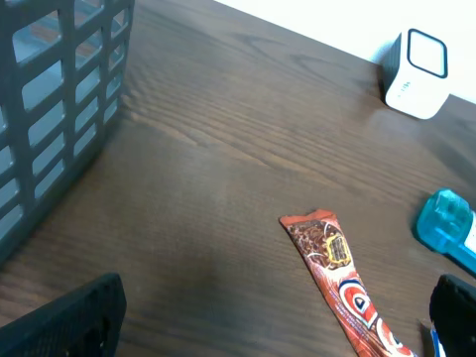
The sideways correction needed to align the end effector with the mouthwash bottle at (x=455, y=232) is 16.9 cm to the right.
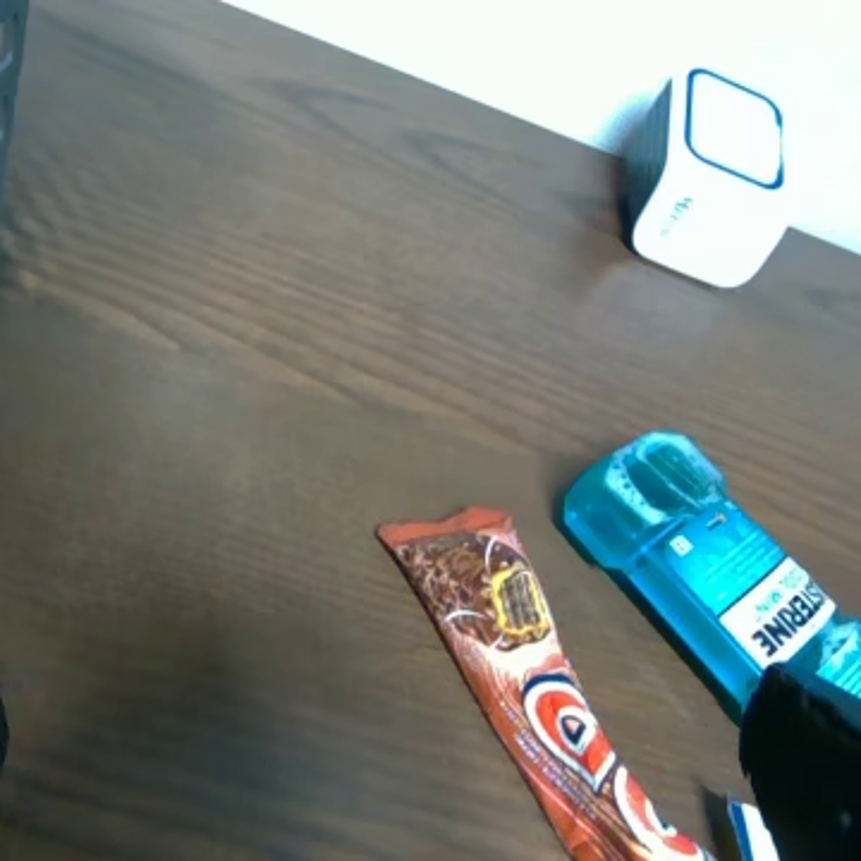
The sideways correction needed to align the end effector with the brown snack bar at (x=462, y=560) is 3.3 cm to the right.
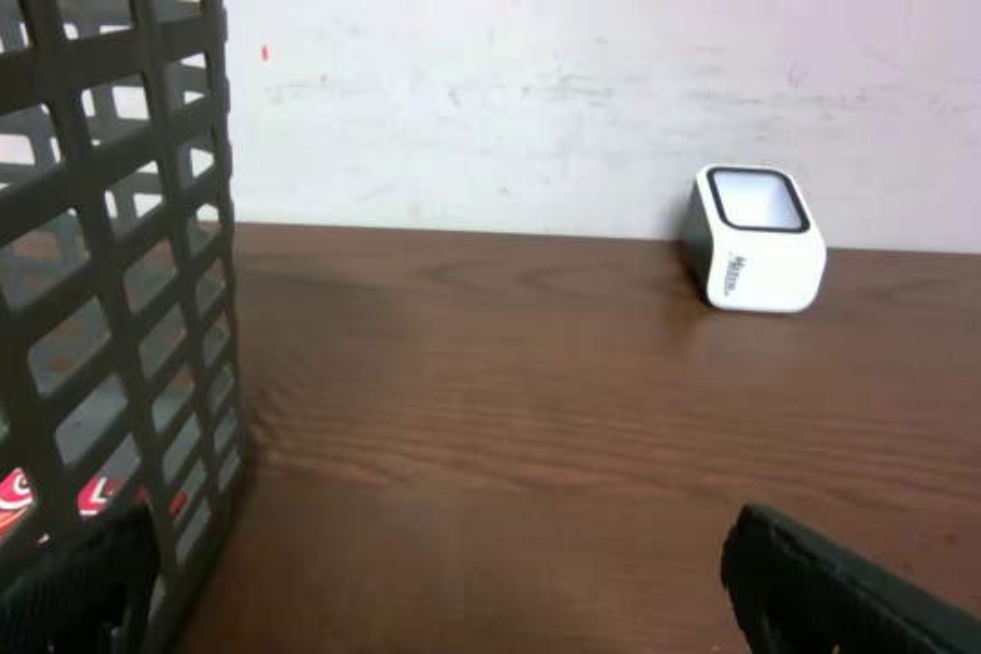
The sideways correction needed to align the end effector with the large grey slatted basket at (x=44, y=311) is 8.2 cm to the left.
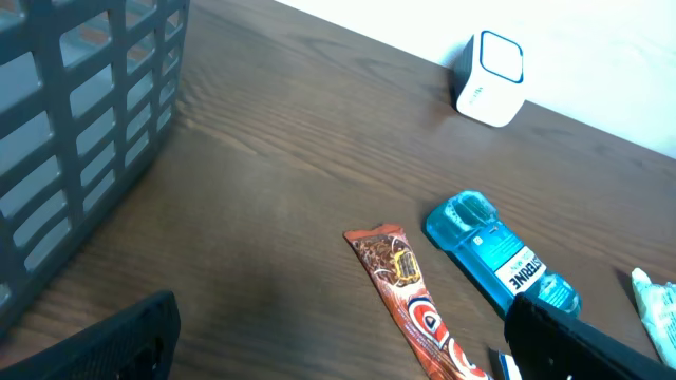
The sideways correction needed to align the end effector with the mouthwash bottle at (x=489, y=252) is 12.5 cm to the right.
